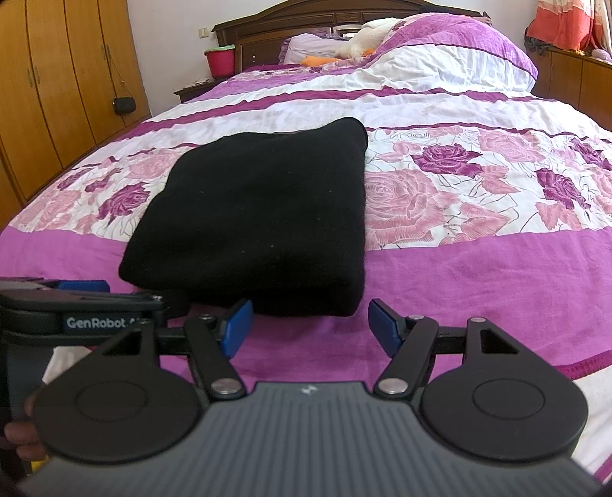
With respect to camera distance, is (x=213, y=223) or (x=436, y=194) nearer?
(x=213, y=223)

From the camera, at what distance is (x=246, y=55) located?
1882 mm

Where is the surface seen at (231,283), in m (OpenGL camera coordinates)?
(-0.049, -0.029, -0.173)

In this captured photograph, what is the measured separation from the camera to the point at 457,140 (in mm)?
354

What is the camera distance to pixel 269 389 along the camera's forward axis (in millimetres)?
56

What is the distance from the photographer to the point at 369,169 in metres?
0.315

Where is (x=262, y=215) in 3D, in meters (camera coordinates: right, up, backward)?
(-0.033, 0.014, -0.197)

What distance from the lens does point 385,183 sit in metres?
0.287

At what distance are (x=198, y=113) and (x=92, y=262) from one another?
29.51 inches

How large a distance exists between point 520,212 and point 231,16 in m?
2.526

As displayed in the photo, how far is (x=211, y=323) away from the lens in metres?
0.093

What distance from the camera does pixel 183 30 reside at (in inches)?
72.89

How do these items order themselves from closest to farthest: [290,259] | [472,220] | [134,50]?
[290,259] < [472,220] < [134,50]

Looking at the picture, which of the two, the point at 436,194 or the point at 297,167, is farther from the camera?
the point at 436,194

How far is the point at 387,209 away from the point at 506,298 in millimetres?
133

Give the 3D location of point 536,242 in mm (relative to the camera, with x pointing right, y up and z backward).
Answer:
(195, -5, -188)

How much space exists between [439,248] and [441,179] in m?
0.110

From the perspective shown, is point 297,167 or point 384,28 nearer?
point 297,167

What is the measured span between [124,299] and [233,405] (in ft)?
0.331

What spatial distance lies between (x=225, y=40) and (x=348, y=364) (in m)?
2.534

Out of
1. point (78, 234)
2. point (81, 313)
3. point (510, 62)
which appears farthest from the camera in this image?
point (510, 62)

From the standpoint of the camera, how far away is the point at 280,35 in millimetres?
1779

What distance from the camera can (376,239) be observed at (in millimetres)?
227
